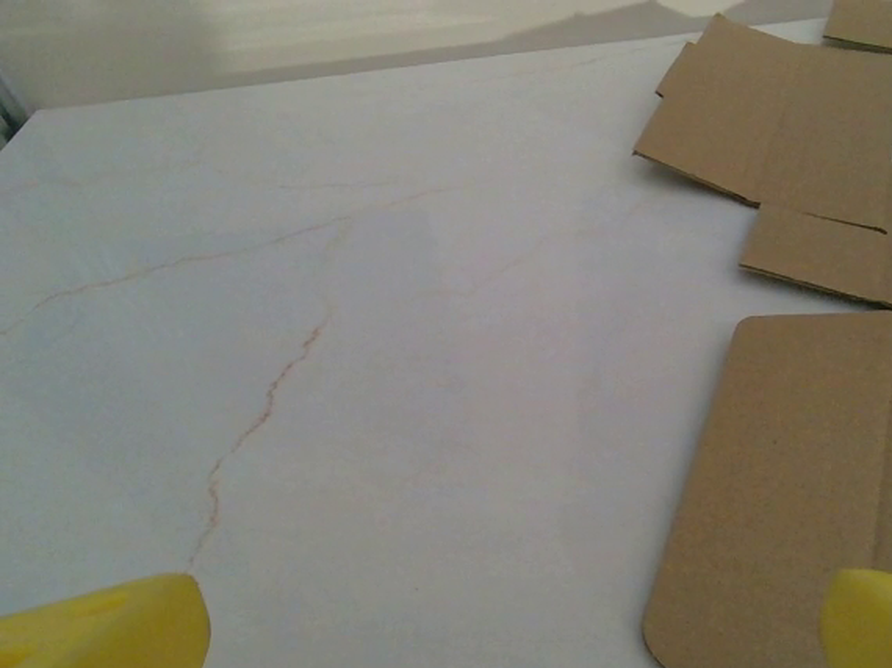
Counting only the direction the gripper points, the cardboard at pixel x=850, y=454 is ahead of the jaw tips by 8.0 cm.
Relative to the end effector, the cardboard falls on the right.
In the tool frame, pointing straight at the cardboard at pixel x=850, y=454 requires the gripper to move down.
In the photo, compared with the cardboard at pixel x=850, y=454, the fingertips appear lower.
